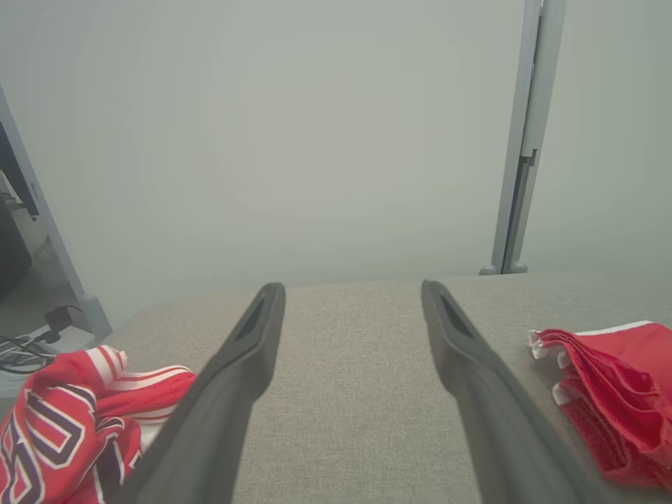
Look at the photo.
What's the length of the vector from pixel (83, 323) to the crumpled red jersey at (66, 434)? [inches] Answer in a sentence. The segment joining pixel (83, 323) and the crumpled red jersey at (66, 434) has a length of 46.5 in.
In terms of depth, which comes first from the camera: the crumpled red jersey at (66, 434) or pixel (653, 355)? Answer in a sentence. Between the crumpled red jersey at (66, 434) and pixel (653, 355), the one that comes first in depth is the crumpled red jersey at (66, 434).
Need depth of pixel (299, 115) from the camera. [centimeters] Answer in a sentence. The camera sees pixel (299, 115) at a depth of 67.4 cm.
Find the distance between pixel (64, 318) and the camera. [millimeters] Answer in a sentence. The distance between the lens and pixel (64, 318) is 1143 mm.
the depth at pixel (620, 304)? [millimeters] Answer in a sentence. The range from the camera to pixel (620, 304) is 396 mm.
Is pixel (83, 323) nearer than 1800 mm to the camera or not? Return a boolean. true
